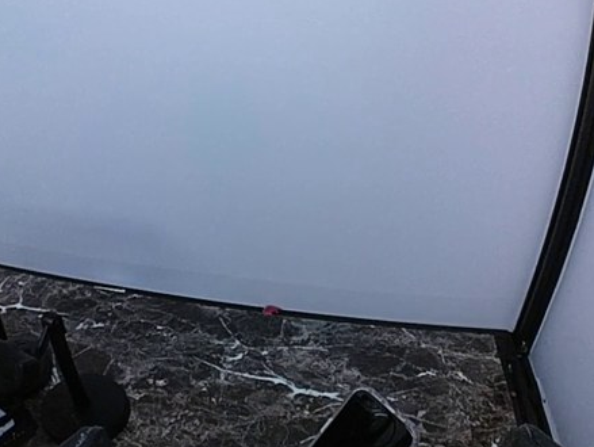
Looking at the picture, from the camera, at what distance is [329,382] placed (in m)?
0.561

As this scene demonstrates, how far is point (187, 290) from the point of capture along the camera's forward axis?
2.403 ft

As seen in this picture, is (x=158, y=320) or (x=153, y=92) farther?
(x=158, y=320)

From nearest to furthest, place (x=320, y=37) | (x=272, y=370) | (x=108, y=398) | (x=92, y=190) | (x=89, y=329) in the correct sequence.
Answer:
(x=108, y=398), (x=320, y=37), (x=272, y=370), (x=89, y=329), (x=92, y=190)

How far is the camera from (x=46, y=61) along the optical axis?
595 mm

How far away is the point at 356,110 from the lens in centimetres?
57.0

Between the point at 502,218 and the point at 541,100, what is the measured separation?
17.2cm

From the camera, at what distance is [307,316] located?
2.260 feet

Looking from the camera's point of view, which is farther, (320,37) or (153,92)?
(153,92)

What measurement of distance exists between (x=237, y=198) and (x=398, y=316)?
0.303 metres

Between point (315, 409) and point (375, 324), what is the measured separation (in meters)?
0.190

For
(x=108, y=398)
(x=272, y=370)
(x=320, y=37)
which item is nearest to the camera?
(x=108, y=398)

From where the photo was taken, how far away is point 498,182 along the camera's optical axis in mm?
581

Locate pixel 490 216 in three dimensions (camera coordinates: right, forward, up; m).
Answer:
(0.267, 0.603, 0.010)

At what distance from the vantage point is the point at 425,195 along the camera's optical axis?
606mm

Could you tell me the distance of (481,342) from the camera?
632 mm

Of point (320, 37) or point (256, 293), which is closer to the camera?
point (320, 37)

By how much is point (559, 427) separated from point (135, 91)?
736 mm

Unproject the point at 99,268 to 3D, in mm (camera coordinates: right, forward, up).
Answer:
(-339, 744, -77)

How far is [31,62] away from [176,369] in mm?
499

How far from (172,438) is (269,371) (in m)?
0.157

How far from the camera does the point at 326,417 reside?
1.677ft

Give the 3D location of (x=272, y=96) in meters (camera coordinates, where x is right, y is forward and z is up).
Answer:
(-0.031, 0.578, 0.162)
